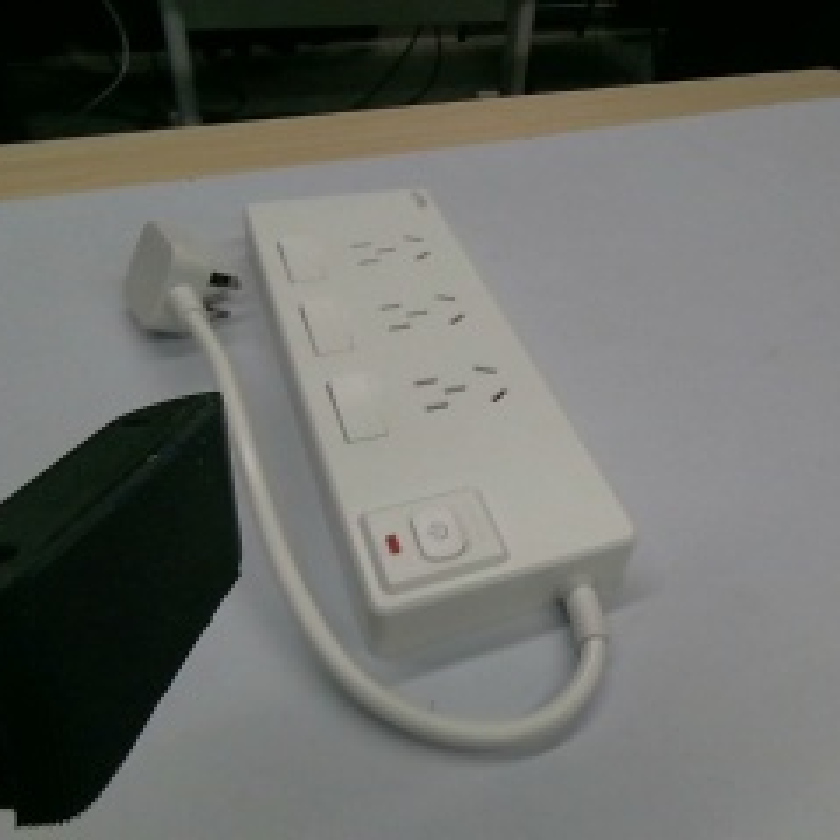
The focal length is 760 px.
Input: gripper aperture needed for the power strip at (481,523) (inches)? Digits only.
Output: 3.3
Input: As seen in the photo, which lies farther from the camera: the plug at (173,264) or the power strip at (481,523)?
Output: plug
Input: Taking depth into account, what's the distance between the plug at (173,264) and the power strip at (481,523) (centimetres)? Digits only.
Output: 15.8
